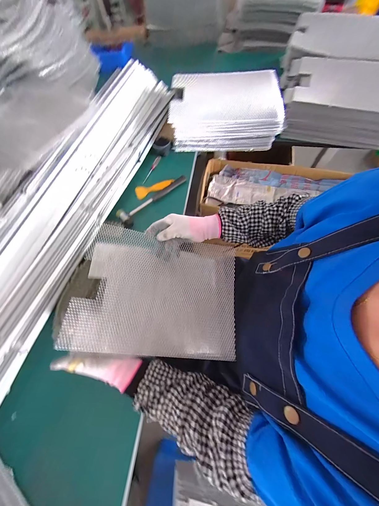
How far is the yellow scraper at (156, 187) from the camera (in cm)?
62.7
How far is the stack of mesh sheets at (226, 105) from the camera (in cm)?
65.1
